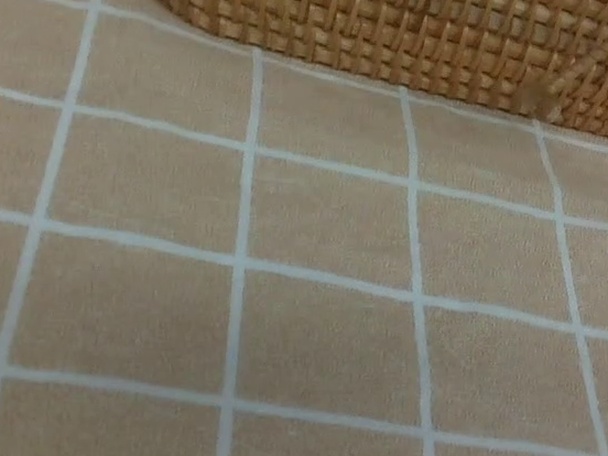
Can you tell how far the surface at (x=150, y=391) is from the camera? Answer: 21.9 centimeters.
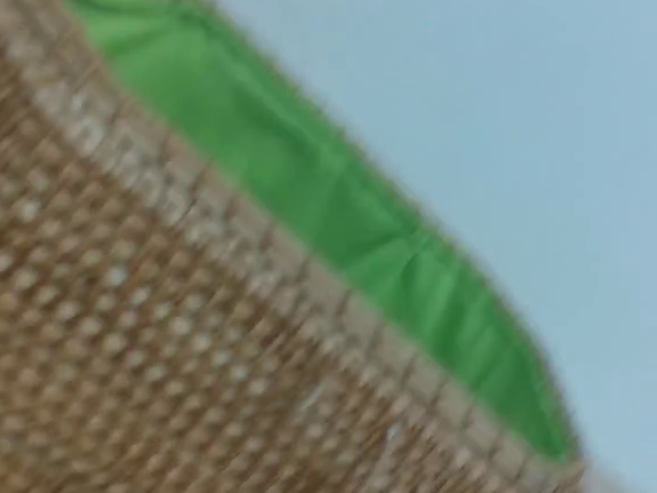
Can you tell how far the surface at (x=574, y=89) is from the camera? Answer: 71.2 centimeters.
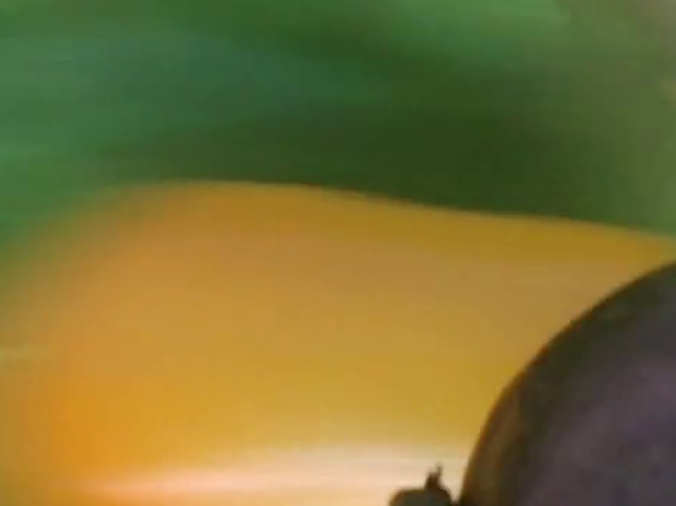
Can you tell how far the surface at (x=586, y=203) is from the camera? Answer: 22.3 centimeters.
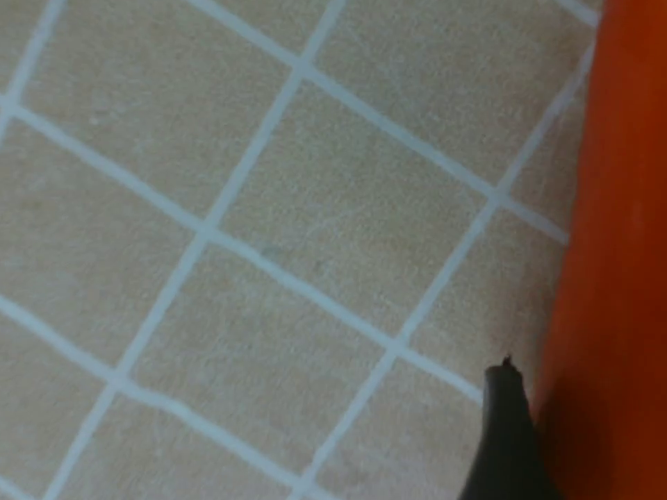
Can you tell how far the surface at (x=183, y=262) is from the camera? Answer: 14.2 centimeters.
